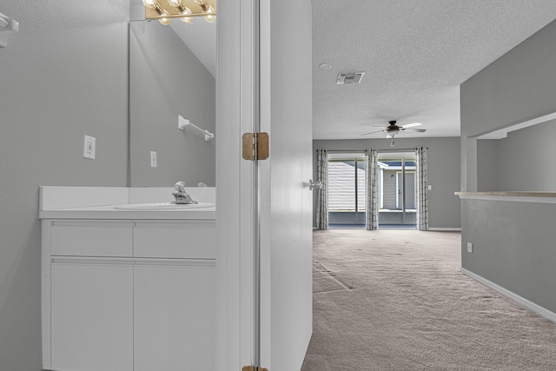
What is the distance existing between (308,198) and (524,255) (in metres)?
2.08

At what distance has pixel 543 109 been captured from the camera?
2.54 meters

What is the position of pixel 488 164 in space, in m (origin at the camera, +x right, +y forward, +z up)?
(4.70, 7.14, 0.46)

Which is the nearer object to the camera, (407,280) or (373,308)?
(373,308)

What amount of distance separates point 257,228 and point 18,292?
109 centimetres

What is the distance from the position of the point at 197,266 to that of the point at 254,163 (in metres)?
0.56

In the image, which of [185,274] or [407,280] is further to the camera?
[407,280]

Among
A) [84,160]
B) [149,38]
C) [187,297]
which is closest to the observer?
[187,297]

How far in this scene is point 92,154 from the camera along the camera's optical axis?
176 centimetres

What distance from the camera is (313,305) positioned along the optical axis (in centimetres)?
259

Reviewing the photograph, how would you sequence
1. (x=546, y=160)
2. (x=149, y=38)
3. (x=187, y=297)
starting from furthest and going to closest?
(x=546, y=160) → (x=149, y=38) → (x=187, y=297)

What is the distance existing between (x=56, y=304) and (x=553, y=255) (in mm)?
3177

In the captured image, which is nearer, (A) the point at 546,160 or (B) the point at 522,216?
(B) the point at 522,216

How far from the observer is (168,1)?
2.08 metres

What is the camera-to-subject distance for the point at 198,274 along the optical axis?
51.9 inches

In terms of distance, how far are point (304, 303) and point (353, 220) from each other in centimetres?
795

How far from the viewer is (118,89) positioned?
198cm

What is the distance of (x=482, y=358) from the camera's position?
1770 mm

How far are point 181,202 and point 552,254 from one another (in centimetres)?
270

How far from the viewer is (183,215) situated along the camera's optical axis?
132cm

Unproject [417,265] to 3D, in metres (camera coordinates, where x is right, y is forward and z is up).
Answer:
(1.77, 4.07, -1.02)

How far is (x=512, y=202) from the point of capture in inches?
112

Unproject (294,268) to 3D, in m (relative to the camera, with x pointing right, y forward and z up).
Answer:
(0.07, 1.43, -0.37)
